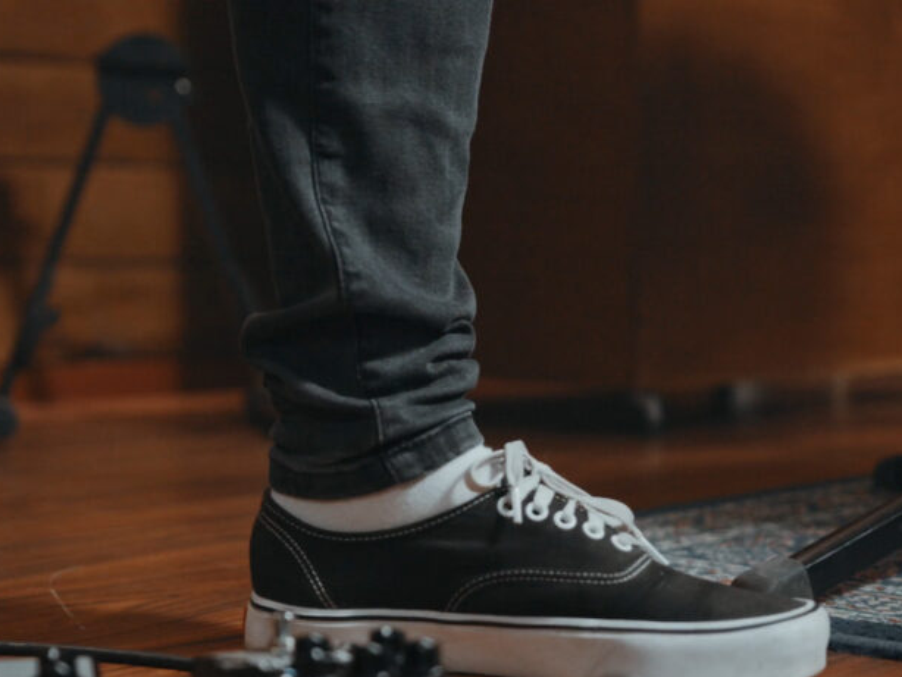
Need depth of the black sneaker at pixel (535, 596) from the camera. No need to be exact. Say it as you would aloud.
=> one thousand twenty-one millimetres
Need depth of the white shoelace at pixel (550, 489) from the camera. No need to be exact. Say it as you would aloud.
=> one thousand forty-two millimetres
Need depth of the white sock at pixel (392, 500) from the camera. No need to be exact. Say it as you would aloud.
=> one thousand thirty-seven millimetres
